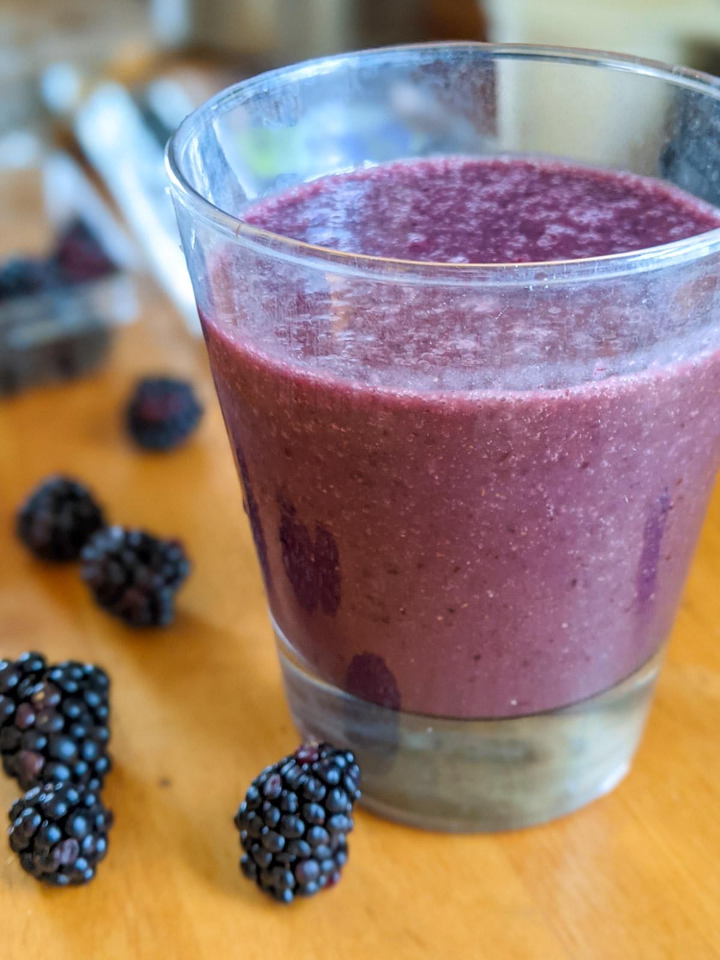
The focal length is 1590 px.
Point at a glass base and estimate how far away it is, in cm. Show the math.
Location: (477, 753)
Endpoints: (299, 729), (630, 761)
Size in pixels = sqrt((630 - 299)**2 + (761 - 729)**2) = 333 px
Physical size ~ 5.6 cm
Depth = focal length * physical size / size in pixels = 1590 * 5.6 / 333 = 26.7 cm
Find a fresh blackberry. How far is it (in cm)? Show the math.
Location: (299, 822)
Endpoints: (272, 895), (327, 743)
Size in pixels = sqrt((327 - 272)**2 + (895 - 743)**2) = 162 px
Physical size ~ 2.6 cm
Depth = focal length * physical size / size in pixels = 1590 * 2.6 / 162 = 25.5 cm
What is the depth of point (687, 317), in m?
0.222
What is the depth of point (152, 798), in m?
0.281
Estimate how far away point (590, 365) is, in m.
0.219
